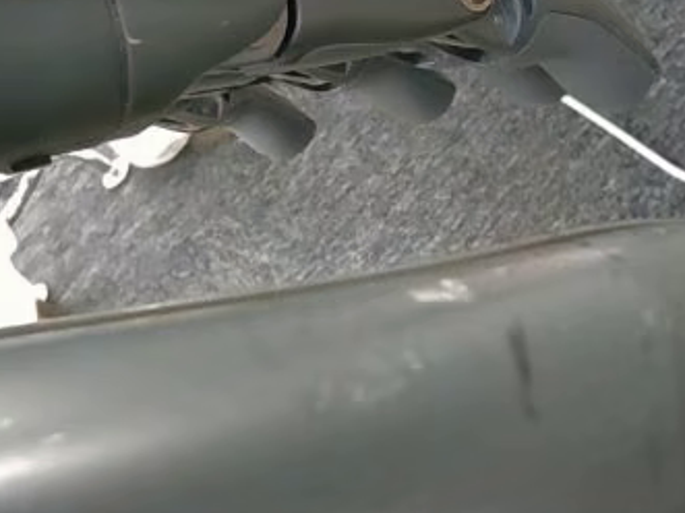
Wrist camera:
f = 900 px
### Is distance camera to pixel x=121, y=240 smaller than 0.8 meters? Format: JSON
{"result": false}

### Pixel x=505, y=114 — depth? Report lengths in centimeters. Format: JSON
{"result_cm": 89.1}

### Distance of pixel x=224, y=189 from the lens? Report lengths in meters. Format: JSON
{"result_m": 1.081}

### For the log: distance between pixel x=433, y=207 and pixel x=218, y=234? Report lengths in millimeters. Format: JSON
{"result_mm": 283}

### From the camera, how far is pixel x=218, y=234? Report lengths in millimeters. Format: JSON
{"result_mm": 1046}

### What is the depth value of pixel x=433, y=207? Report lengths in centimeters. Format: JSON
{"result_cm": 88.8}

